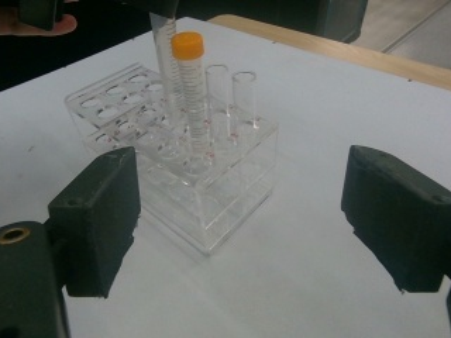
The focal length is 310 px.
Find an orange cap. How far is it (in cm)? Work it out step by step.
Pixel: (188, 40)
Edge pixels: (172, 45), (202, 45)
Span in pixels = 202 - 172 = 30 px
Real span: about 1.9 cm
Distance from the camera = focal length * real span / span in pixels = 310 * 1.9 / 30 = 19.6 cm
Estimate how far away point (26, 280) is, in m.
0.053
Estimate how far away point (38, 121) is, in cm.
35.5
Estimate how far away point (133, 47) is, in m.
0.489
